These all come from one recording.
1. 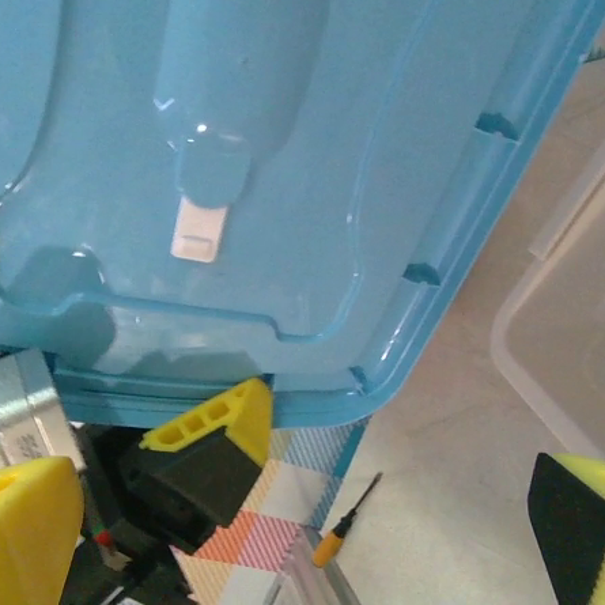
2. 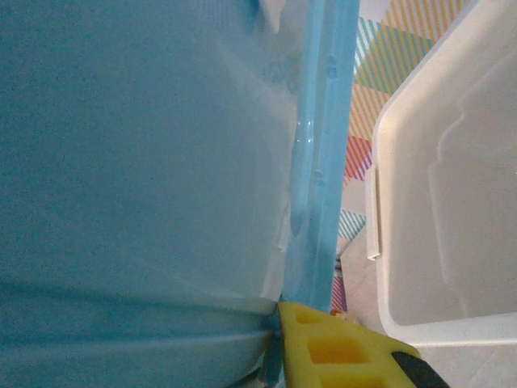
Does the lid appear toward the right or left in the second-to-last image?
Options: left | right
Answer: left
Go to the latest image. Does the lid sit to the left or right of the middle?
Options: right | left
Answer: right
